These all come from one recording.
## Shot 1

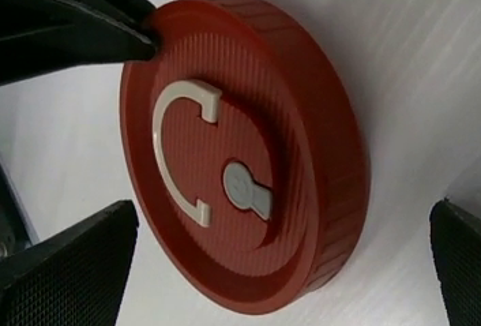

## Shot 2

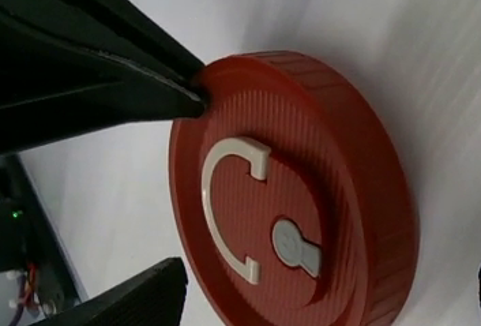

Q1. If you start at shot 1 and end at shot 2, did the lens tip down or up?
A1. up

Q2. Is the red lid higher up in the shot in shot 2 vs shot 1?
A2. no

